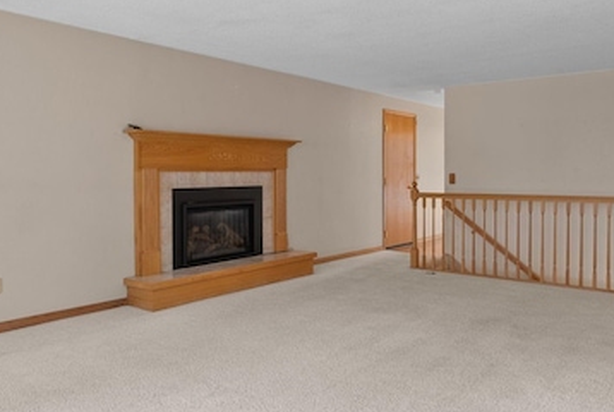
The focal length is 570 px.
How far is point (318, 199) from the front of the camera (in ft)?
22.1

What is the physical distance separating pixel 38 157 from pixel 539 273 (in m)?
5.10

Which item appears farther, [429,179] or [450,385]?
[429,179]

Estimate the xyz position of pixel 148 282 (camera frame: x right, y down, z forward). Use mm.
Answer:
(-1215, 590, 4716)

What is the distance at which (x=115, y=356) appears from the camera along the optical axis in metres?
3.56

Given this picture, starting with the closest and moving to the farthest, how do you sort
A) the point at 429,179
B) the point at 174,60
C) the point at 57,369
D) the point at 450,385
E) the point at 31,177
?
the point at 450,385 < the point at 57,369 < the point at 31,177 < the point at 174,60 < the point at 429,179

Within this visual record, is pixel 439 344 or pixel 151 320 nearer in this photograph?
pixel 439 344

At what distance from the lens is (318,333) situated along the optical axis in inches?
151

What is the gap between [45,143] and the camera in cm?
443

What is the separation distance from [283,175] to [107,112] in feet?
6.64

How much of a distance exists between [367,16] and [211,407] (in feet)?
8.64

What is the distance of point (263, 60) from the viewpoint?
18.2 feet

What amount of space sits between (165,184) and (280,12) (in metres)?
2.03

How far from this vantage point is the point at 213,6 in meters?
3.77

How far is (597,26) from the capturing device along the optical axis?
388cm

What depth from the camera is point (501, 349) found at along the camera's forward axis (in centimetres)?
337

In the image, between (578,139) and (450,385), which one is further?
(578,139)

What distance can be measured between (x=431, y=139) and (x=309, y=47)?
435 cm

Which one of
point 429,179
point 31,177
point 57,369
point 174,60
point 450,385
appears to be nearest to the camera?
point 450,385

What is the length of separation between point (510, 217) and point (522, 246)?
365 mm

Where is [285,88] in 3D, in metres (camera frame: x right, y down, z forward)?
(-0.22, -1.29, 6.24)

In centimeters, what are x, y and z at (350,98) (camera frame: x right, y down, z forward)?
(57, -135, 711)

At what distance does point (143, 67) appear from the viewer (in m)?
4.97
